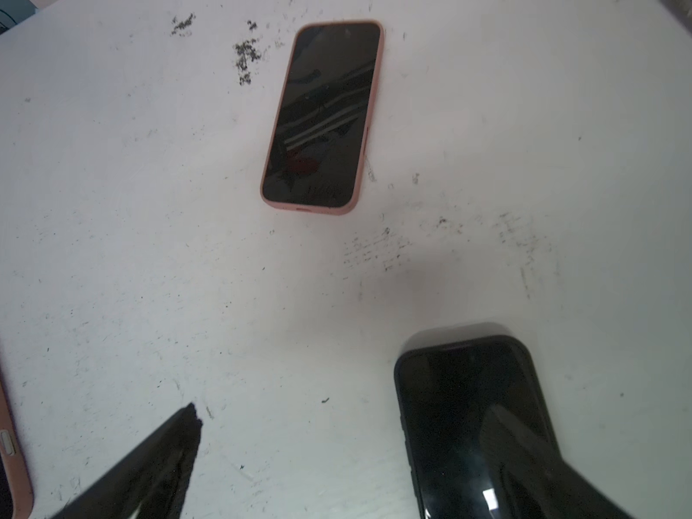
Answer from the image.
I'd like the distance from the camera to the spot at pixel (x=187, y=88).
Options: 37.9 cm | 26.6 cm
26.6 cm
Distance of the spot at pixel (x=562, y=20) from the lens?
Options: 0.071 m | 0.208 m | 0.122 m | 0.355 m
0.208 m
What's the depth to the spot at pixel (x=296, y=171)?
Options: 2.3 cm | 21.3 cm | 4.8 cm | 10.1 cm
21.3 cm
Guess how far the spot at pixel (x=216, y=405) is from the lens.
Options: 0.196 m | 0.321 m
0.196 m
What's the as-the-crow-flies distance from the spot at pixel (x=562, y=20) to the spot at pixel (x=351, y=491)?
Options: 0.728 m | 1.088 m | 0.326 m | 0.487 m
0.326 m
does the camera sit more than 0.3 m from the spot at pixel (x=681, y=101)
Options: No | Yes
No
